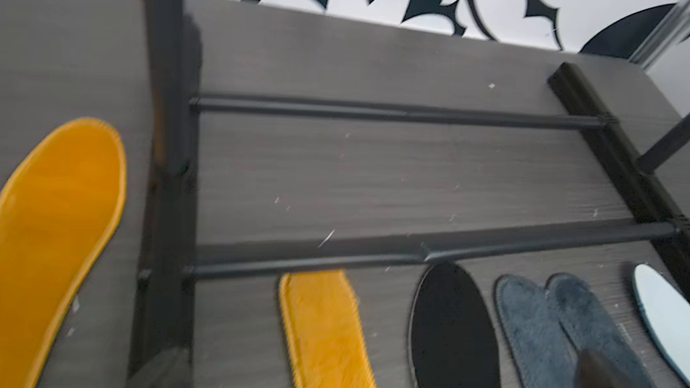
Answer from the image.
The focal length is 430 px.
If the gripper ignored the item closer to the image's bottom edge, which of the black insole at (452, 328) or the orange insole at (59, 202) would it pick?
The orange insole.
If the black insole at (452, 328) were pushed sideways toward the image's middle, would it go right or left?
Left.
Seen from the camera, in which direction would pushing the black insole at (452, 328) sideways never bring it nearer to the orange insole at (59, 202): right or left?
Right.
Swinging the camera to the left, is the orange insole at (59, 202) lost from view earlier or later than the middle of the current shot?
Later.
